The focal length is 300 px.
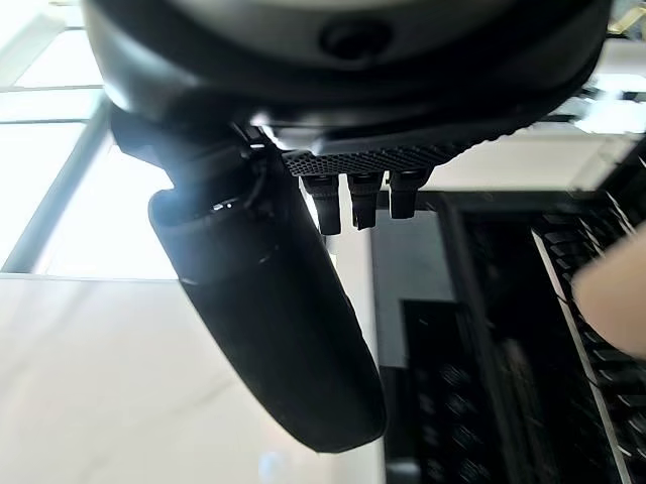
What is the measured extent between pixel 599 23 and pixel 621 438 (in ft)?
1.26

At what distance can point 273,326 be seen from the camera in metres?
0.06

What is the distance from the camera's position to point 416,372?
29.0 centimetres

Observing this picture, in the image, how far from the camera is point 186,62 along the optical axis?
0.04 metres

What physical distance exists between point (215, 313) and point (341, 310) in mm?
28

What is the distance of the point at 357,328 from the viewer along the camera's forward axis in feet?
0.26

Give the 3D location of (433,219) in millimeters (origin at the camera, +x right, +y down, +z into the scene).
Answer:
(145, -45, 393)

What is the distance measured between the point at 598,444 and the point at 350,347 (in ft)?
1.14

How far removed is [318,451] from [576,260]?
405 mm

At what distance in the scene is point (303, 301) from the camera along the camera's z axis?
6.3cm

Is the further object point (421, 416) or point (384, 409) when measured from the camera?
point (421, 416)

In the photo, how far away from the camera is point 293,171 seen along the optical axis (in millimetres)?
89

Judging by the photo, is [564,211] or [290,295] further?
[564,211]

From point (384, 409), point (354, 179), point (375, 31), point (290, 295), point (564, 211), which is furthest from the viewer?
point (564, 211)

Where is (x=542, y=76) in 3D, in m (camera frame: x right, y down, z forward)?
(0.034, -0.027, 0.046)

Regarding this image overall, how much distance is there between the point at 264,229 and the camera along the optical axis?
0.06 meters

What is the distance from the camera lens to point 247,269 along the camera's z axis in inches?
2.26
